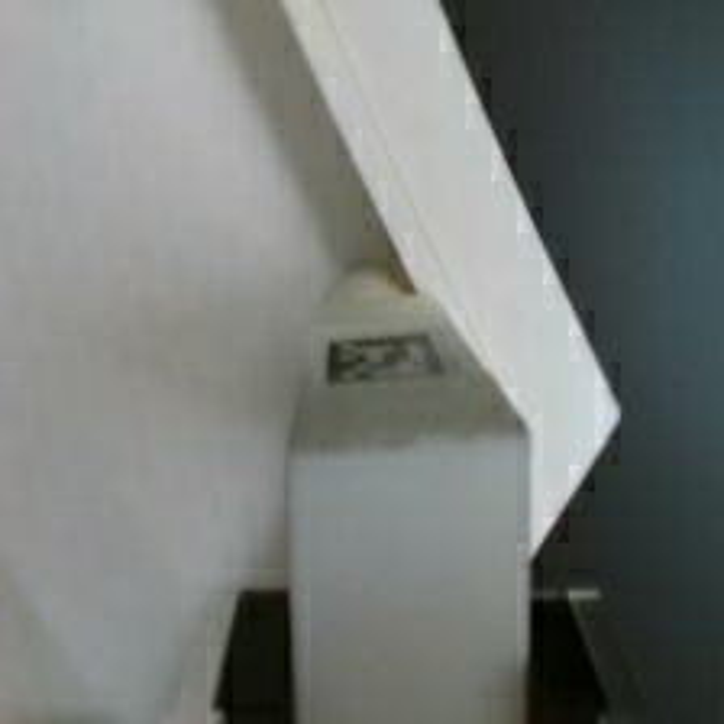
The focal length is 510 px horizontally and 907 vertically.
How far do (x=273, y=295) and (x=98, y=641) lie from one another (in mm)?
82

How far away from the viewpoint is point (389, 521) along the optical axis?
62mm

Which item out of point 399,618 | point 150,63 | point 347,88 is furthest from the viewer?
point 150,63

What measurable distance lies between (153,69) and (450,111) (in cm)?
8.1

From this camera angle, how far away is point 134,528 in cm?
15.4

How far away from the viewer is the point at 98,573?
0.509 feet

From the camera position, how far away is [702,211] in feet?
0.508

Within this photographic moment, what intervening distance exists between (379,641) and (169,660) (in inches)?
4.71

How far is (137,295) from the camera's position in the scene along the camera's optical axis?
14.6cm

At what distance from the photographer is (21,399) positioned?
0.148 metres

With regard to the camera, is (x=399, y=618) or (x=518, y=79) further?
(x=518, y=79)

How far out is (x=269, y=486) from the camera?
0.508ft

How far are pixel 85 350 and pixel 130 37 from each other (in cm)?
5.1

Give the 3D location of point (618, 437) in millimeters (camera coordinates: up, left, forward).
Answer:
(-14, -79, 162)

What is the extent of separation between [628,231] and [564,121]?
0.028 m

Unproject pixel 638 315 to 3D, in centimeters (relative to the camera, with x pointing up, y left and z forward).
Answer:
(0.7, -8.3, 15.8)

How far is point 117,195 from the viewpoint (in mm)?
142

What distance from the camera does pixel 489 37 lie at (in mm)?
145

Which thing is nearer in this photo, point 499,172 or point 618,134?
point 499,172

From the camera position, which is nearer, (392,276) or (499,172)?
(499,172)

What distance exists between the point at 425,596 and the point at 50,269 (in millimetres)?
129

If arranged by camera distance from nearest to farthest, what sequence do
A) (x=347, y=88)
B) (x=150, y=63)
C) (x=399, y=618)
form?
(x=399, y=618) < (x=347, y=88) < (x=150, y=63)

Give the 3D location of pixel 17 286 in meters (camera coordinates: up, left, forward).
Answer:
(0.011, 0.098, 0.144)
